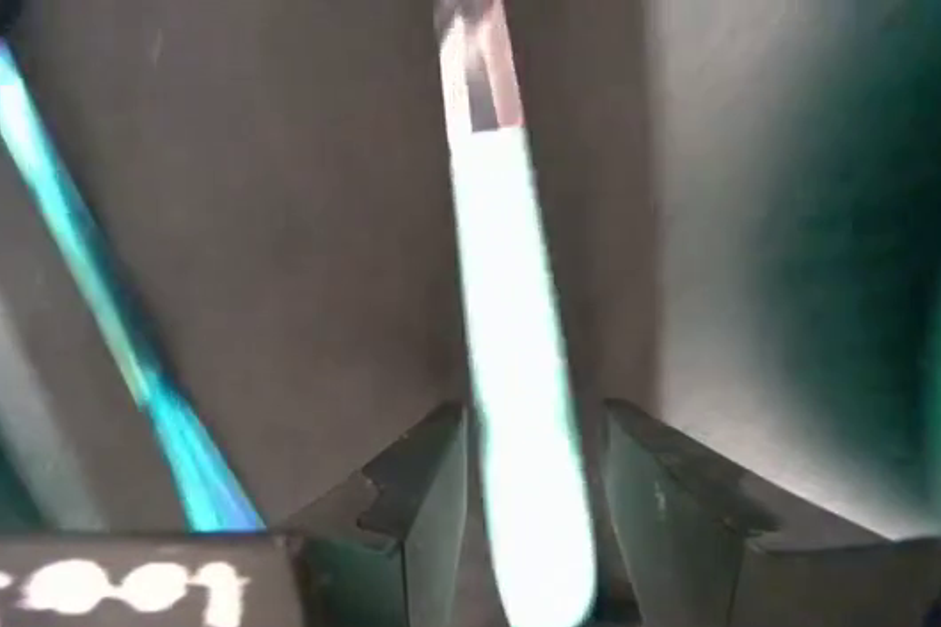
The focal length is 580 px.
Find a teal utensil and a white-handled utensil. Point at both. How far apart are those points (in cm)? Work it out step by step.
Teal utensil: pixel (100, 292), depth: about 10.7 cm
White-handled utensil: pixel (510, 372), depth: about 11.4 cm
Gap in the image plane: about 7.9 cm
Depth gap = 11.4 - 10.7 = 0.7 cm
Total distance = sqrt(gap in the image plane^2 + depth gap^2) = sqrt(7.9^2 + 0.7^2) = 7.9 cm
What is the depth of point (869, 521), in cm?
14.5
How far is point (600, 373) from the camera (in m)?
0.12
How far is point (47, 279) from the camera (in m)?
0.11
